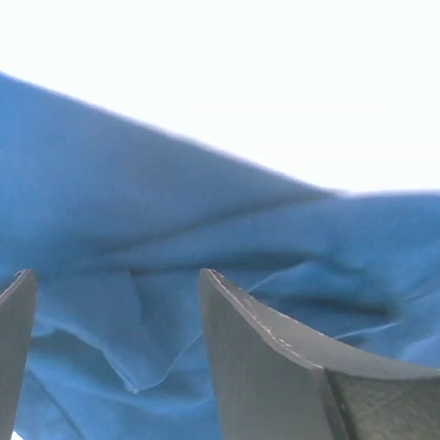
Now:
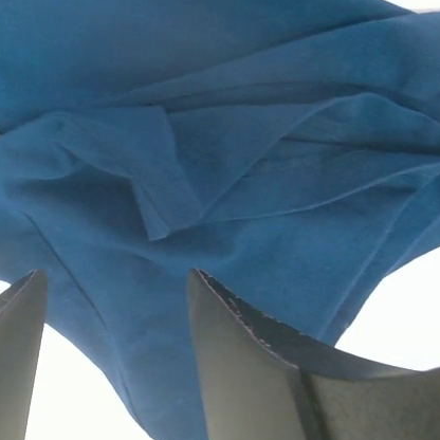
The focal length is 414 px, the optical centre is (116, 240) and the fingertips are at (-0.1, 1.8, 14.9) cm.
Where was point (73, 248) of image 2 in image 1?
[62, 389]
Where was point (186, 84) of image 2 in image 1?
[148, 252]
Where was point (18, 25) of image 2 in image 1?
[6, 203]
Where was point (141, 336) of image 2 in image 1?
out of view
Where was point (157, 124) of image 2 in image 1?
[124, 287]
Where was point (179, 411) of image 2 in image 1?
out of view
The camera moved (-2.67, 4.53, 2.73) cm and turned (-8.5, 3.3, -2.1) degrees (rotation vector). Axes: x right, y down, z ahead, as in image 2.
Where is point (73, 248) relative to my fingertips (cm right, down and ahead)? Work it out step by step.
Same point in image 1: (62, 389)
Lens distortion: small
Corrected for the turn = (62, 389) rotated by (8.5, -3.3, 2.1) degrees = (36, 321)
Shift in y = 321 - 248 = 73 px
Pixels from centre = 321 - 240 = 81 px
Depth = (focal length * move down - pixels from centre * move ahead) / shift = (414 * 4.53 - 81 * 2.73) / 73 = (1875.42 - 221.13) / 73 = 1654.29 / 73 = 22.7 cm
Right of the camera = (x - centre x) * depth / focal length = (73 - 116) * 22.7 / 414 = -2.4 cm
Down from the camera = (y - centre y) * depth / focal length = (248 - 240) * 22.7 / 414 = 0.4 cm
From the fingertips = (right, down, depth) - fingertips = (-2.4, 0.4, 22.7) - (-0.1, 1.8, 14.9) = (-2.3, -1.4, 7.8) cm
Between the fingers? no
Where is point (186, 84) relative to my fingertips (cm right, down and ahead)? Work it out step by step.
Same point in image 1: (148, 252)
Lens distortion: small
Corrected for the turn = (148, 252) rotated by (8.5, -3.3, 2.1) degrees = (125, 191)
Shift in y = 191 - 84 = 107 px
Pixels from centre = 191 - 240 = -49 px
Depth = (focal length * move down - pixels from centre * move ahead) / shift = (414 * 4.53 - (-49) * 2.73) / 107 = (1875.42 - (-133.77)) / 107 = 2009.19 / 107 = 18.8 cm
Right of the camera = (x - centre x) * depth / focal length = (186 - 116) * 18.8 / 414 = 3.2 cm
Down from the camera = (y - centre y) * depth / focal length = (84 - 240) * 18.8 / 414 = -7.1 cm
From the fingertips = (right, down, depth) - fingertips = (3.2, -7.1, 18.8) - (-0.1, 1.8, 14.9) = (3.3, -8.9, 3.9) cm
Between the fingers? no
